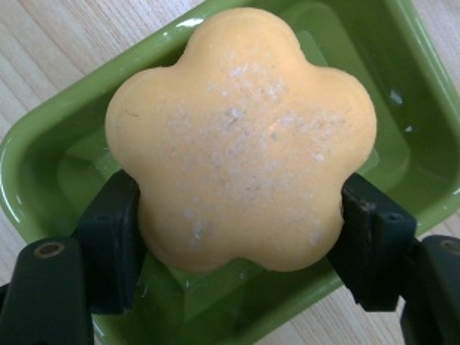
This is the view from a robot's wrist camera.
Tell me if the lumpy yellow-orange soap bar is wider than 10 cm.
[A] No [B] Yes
A
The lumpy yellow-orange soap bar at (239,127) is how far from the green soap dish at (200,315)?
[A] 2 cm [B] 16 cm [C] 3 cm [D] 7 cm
D
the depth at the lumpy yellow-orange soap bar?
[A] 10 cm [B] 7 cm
B
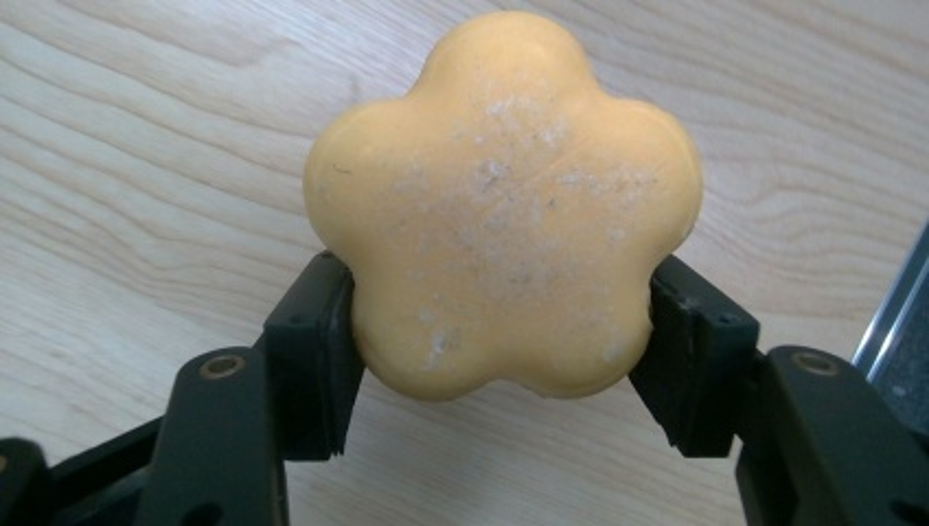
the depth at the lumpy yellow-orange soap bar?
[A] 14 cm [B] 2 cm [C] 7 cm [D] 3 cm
C
